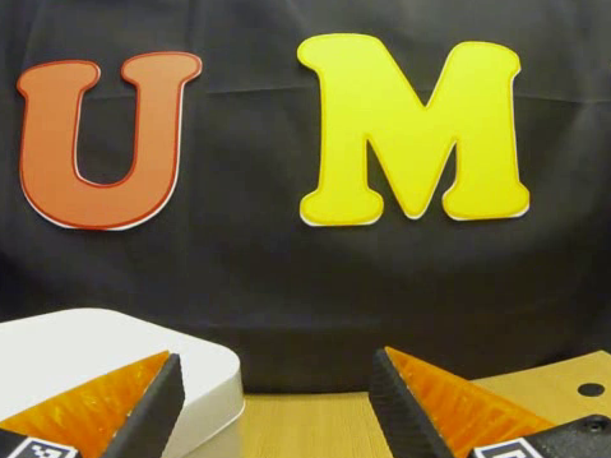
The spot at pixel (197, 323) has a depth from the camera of 57.6 cm.
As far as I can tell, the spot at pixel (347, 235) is 56.6 cm from the camera.
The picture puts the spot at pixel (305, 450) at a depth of 50.1 cm.
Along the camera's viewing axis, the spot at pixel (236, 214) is 55.8 cm out.
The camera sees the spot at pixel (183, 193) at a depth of 55.2 cm.
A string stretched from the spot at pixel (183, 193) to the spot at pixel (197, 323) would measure 21.9 cm.
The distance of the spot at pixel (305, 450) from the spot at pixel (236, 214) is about 39.9 cm.
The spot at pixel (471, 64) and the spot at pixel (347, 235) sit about 35.3 cm from each other.
